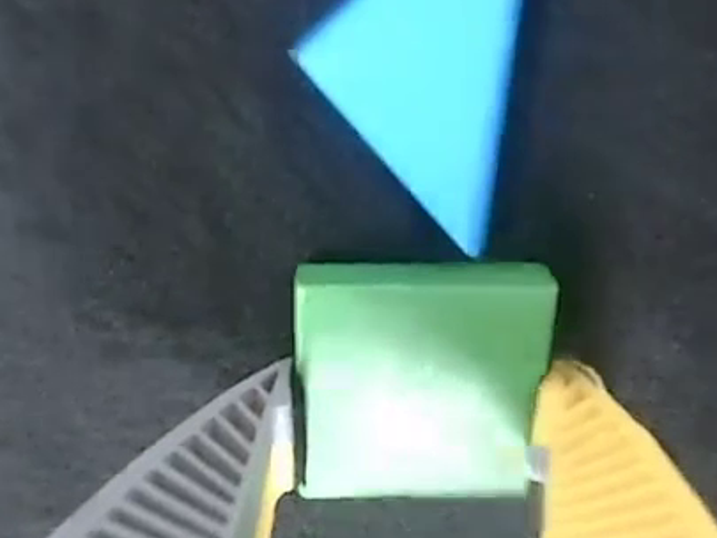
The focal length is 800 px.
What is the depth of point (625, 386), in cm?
13.1
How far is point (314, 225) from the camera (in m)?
0.123
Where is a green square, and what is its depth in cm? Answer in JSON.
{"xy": [420, 356], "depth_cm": 11.8}
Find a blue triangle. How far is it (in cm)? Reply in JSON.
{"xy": [411, 59], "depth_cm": 11.1}
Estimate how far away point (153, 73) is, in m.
0.114
